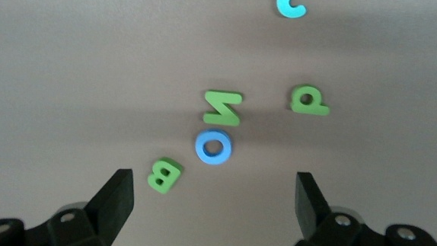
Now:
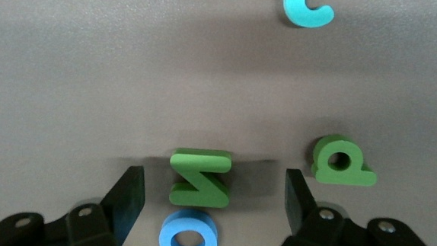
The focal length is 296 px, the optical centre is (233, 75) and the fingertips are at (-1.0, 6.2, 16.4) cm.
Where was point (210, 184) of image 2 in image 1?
[228, 110]
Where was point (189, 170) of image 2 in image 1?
[215, 102]
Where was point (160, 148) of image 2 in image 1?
[197, 88]
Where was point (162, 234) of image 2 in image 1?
[197, 142]
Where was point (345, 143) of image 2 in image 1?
[310, 88]
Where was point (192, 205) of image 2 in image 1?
[216, 123]
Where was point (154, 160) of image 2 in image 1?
[193, 95]
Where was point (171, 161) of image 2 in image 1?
[205, 96]
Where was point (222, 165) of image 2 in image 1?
[236, 99]
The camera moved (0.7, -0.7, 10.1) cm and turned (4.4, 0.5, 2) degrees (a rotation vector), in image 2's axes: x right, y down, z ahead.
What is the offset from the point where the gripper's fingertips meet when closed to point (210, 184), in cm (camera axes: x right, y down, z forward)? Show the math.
Match in image 1: (228, 110)
Lens distortion: small
Corrected for the turn = (228, 110) rotated by (-4.4, -0.5, -2) degrees = (227, 134)
Disparity in y = 134 - 184 = -50 px
Pixels from centre = 134 - 75 = 59 px
Depth = (focal length * move down - pixels from centre * move ahead) / disparity = (296 * (-0.7) - 59 * 10.1) / (-50) = (-207.2 - 595.9) / (-50) = -803.1 / (-50) = 16.1 cm
Right of the camera = (x - centre x) * depth / focal length = (210 - 233) * 16.1 / 296 = -1.3 cm
Down from the camera = (y - centre y) * depth / focal length = (184 - 75) * 16.1 / 296 = 5.9 cm
From the fingertips = (right, down, depth) - fingertips = (-1.3, 5.9, 16.1) - (-1.0, 6.2, 16.4) = (-0.3, -0.3, -0.3) cm
Between the fingers? yes
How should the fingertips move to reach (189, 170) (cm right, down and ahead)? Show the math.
Match in image 1: (215, 102)
Lens distortion: small
Corrected for the turn = (215, 102) rotated by (-4.4, -0.5, -2) degrees = (214, 126)
Disparity in y = 126 - 170 = -44 px
Pixels from centre = 126 - 75 = 51 px
Depth = (focal length * move down - pixels from centre * move ahead) / disparity = (296 * (-0.7) - 51 * 10.1) / (-44) = (-207.2 - 515.1) / (-44) = -722.3 / (-44) = 16.4 cm
Right of the camera = (x - centre x) * depth / focal length = (189 - 233) * 16.4 / 296 = -2.4 cm
Down from the camera = (y - centre y) * depth / focal length = (170 - 75) * 16.4 / 296 = 5.3 cm
From the fingertips = (right, down, depth) - fingertips = (-2.4, 5.3, 16.4) - (-1.0, 6.2, 16.4) = (-1.4, -0.9, 0.0) cm
Between the fingers? yes
